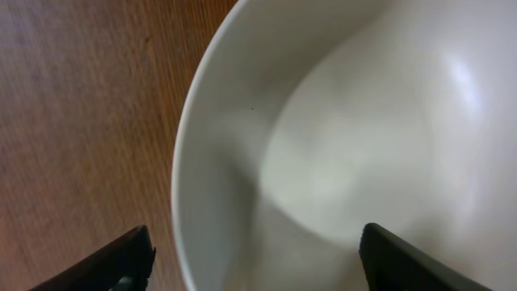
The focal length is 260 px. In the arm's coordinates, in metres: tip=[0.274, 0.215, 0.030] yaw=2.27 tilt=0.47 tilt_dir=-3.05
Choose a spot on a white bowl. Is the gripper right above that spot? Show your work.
White bowl: at (347, 132)
Where the gripper would land: (237, 208)
Error right in the picture ≈ 0.066 m
Error up in the picture ≈ 0.038 m
Picture right, in the arm's axes = (cos(yaw), sin(yaw)) = (cos(2.27), sin(2.27)) = (-0.644, 0.765)
Picture up, in the arm's axes = (-sin(yaw), cos(yaw)) = (-0.765, -0.644)
Move = error right * picture right + error up * picture up = 0.066 * (-0.644, 0.765) + 0.038 * (-0.765, -0.644) = (-0.072, 0.026) m
Target = tip + move = (0.274, 0.215) + (-0.072, 0.026) = (0.202, 0.241) m
Length of the move = sqrt((-0.072)^2 + 0.026^2) = 0.077 m
Lined up (within 0.02 m)? 0.077 >= 0.02, so no
